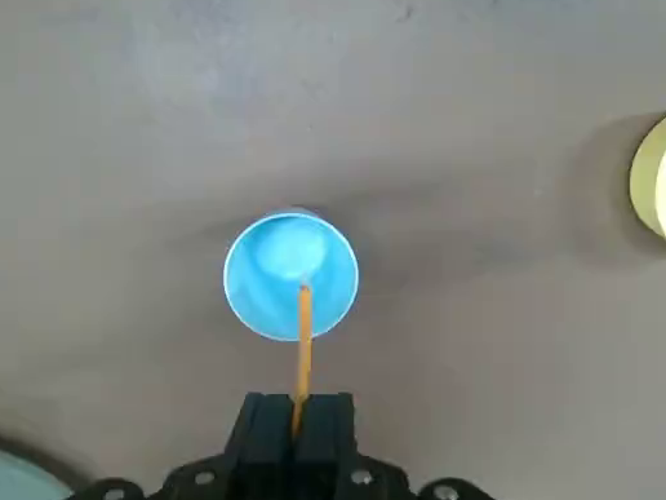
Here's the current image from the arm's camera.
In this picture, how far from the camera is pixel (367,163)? Roughly 351 millimeters from the viewpoint.
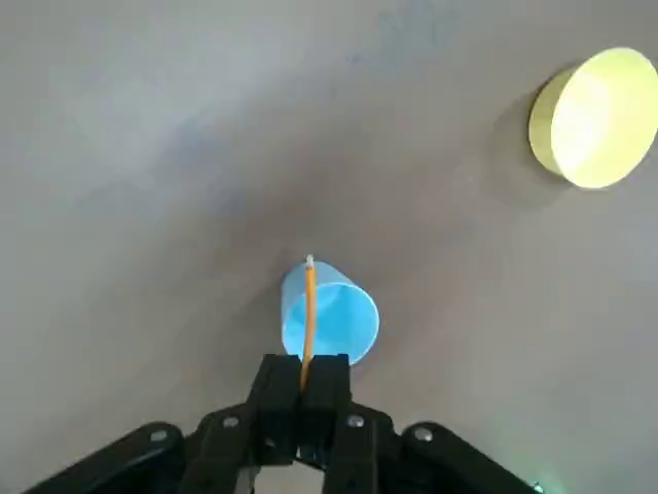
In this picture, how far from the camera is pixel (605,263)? Roughly 464 millimeters from the viewpoint.
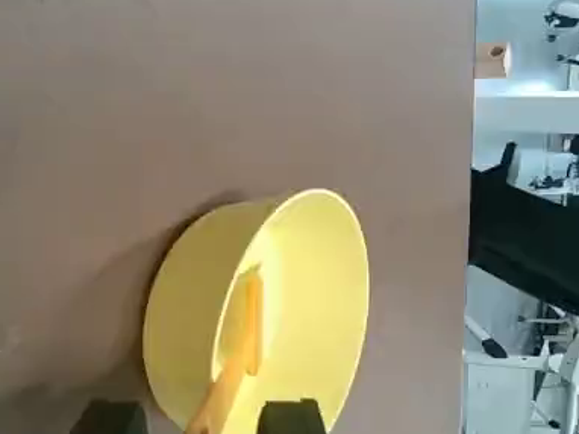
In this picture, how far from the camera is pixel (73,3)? Roughly 178 millimeters from the viewpoint.
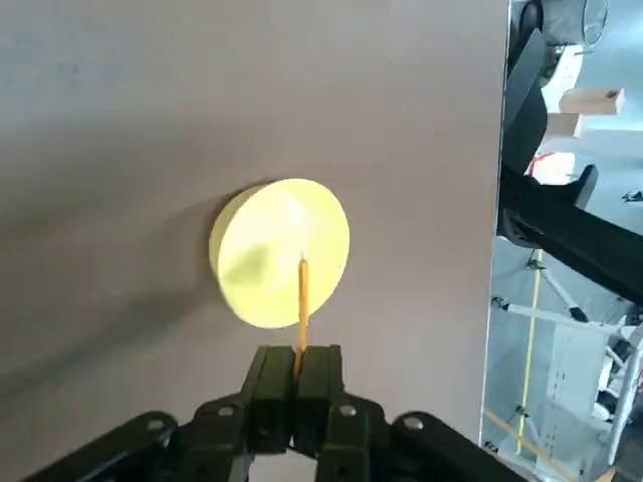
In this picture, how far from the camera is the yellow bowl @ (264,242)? Roughly 331 millimeters from the viewpoint.
